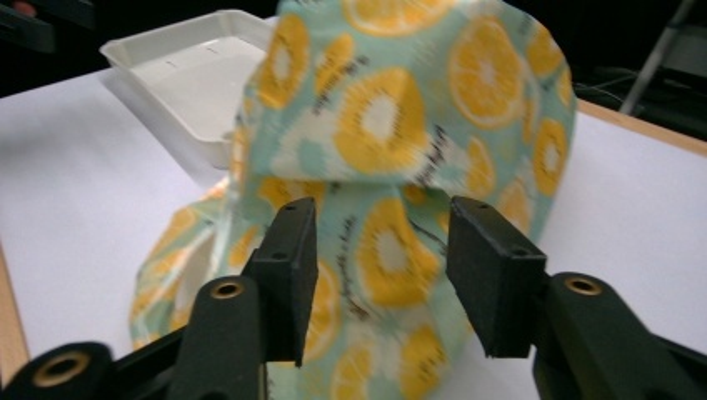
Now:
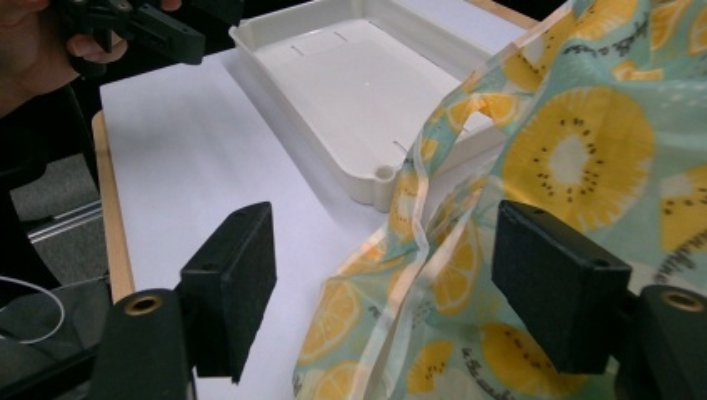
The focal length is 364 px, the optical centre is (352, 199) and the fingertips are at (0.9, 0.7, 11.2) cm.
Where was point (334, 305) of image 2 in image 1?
[176, 222]
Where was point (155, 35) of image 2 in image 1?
[4, 25]
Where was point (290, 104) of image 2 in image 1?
[158, 101]
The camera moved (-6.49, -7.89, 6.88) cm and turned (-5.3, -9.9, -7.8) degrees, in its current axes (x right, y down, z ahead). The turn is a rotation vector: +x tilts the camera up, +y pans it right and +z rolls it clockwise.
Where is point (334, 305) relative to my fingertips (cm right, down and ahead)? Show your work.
In image 1: (176, 222)
Lens distortion: small
With the camera's turn undone = (176, 222) rotated by (5.3, 9.9, 7.8) degrees = (249, 169)
Shift in y = 169 − 305 = -136 px
Pixels from centre = 169 − 199 = -30 px
Depth = (focal length × move down − pixels from centre × move ahead) ÷ shift = (364 × (-7.89) − (-30) × 6.88) ÷ (-136) = (-2871.96 − (-206.4)) ÷ (-136) = -2665.56 ÷ (-136) = 19.6 cm
Right of the camera = (x − centre x) × depth ÷ focal length = (334 − 352) × 19.6 ÷ 364 = -1.0 cm
Down from the camera = (y − centre y) × depth ÷ focal length = (305 − 199) × 19.6 ÷ 364 = 5.7 cm
From the fingertips = (right, down, depth) − fingertips = (-1.0, 5.7, 19.6) − (0.9, 0.7, 11.2) = (-1.9, 5.0, 8.4) cm
Between the fingers? no
